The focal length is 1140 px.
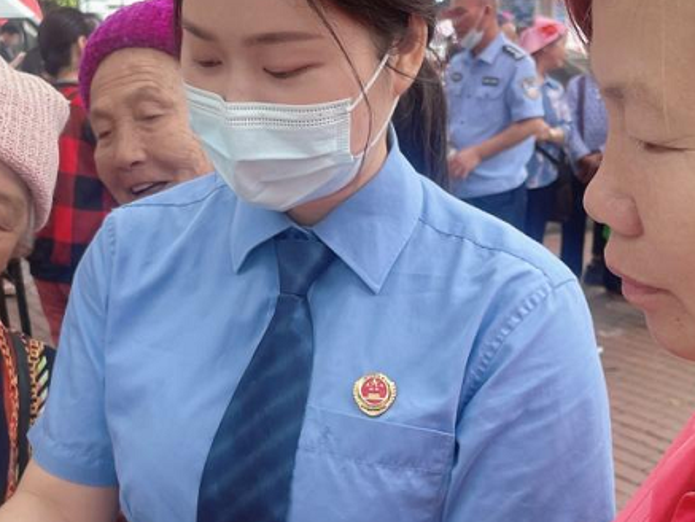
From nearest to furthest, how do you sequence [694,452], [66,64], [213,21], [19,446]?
[694,452] → [213,21] → [19,446] → [66,64]

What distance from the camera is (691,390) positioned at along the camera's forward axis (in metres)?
6.22

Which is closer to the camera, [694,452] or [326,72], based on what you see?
[694,452]

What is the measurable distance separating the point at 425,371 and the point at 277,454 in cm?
19

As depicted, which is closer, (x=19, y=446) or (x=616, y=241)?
(x=616, y=241)

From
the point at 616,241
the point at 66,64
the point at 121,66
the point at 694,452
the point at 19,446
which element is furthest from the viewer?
the point at 66,64

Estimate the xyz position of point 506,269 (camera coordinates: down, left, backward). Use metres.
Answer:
(0.01, -0.18, -1.31)

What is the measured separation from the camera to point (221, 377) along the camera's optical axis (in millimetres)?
1332

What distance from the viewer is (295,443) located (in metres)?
1.27

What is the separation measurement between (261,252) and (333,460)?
0.28 metres

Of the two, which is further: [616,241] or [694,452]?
[694,452]

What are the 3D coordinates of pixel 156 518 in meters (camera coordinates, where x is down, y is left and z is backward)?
(0.31, 0.23, -1.35)

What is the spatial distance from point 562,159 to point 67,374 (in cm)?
671

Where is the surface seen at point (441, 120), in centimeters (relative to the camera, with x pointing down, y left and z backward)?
(-26, -17, -214)

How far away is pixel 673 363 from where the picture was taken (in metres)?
6.87

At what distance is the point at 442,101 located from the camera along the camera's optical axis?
2.14 metres

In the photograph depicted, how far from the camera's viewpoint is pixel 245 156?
1.34 m

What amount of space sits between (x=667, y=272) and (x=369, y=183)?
0.59 metres

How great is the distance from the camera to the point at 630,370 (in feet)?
21.7

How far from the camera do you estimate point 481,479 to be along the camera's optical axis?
1238 millimetres

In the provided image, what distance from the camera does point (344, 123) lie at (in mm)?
1355

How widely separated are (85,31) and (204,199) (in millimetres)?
4827

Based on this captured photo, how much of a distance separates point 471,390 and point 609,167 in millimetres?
443
